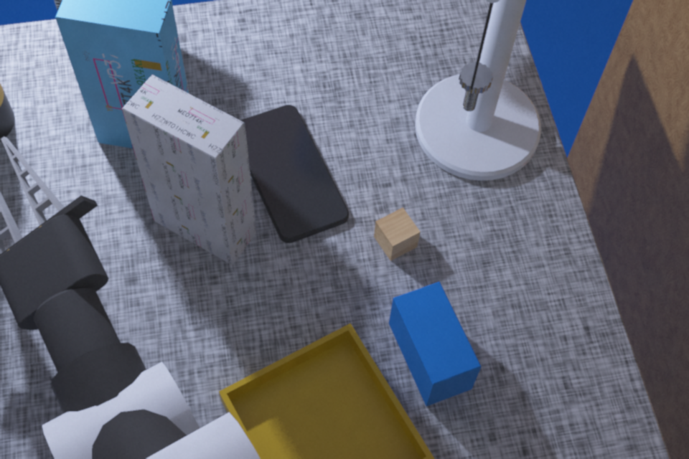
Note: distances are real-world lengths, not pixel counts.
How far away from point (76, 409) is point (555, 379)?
405 mm

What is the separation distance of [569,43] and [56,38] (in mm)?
1426

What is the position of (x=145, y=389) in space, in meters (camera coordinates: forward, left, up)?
(0.711, 0.146, -0.117)

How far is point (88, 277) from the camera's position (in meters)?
0.756

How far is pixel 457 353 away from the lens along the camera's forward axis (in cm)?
80.0

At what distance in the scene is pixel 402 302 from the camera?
0.822 metres

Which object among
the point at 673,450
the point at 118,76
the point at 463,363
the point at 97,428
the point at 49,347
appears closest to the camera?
the point at 97,428

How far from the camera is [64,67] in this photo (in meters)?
1.001

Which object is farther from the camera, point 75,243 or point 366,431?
point 366,431

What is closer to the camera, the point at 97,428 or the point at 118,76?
the point at 97,428

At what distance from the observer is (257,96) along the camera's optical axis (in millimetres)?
990

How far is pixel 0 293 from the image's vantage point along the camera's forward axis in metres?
0.876

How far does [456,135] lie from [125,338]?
37.0 cm

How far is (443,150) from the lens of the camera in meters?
0.948

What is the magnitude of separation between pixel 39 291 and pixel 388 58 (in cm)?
44.6

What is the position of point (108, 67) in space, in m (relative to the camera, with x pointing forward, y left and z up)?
(0.844, 0.205, 0.140)

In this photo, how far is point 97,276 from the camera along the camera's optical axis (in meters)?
0.763

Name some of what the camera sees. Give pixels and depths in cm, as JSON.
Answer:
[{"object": "box", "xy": [119, 56], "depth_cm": 82.7}, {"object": "phone", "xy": [292, 175], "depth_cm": 93.6}]
